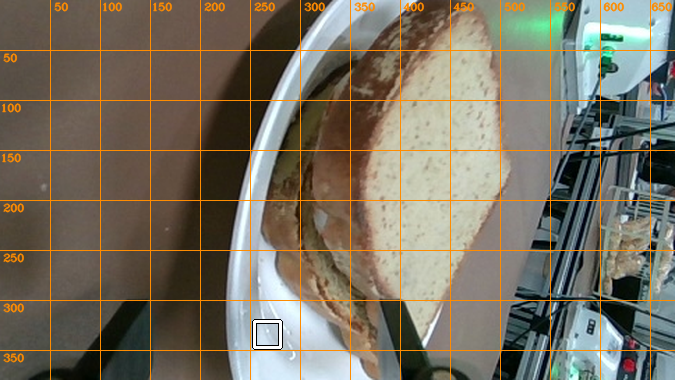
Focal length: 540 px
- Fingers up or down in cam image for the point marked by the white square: down
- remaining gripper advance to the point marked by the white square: 1.8 inches
